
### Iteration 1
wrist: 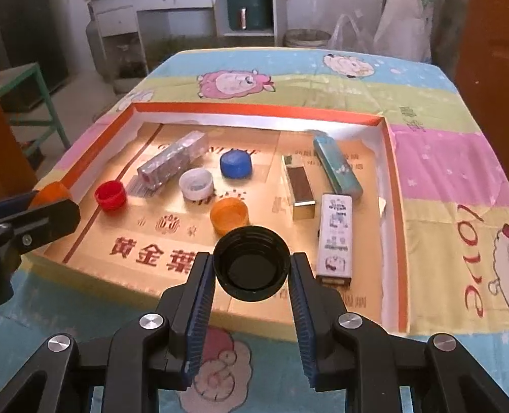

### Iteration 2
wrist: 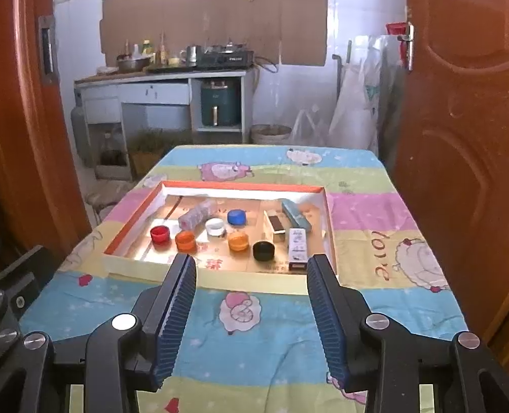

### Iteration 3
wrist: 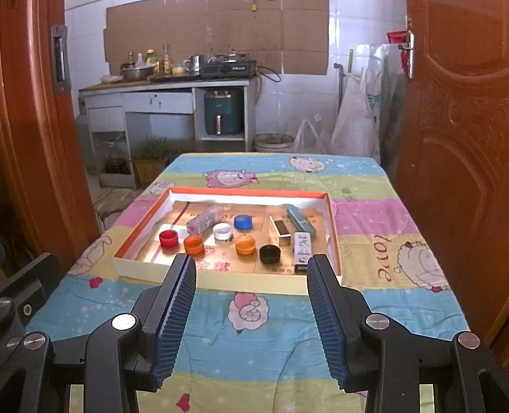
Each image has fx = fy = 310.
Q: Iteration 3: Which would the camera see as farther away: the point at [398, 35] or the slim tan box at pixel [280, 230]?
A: point at [398, 35]
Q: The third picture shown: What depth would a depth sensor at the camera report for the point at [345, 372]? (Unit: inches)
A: 2.8
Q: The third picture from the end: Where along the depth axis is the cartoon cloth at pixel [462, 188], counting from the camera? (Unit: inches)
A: 10.4
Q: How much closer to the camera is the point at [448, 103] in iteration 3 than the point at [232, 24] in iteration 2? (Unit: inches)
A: 48.4
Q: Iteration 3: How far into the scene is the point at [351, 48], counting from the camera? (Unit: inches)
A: 77.9
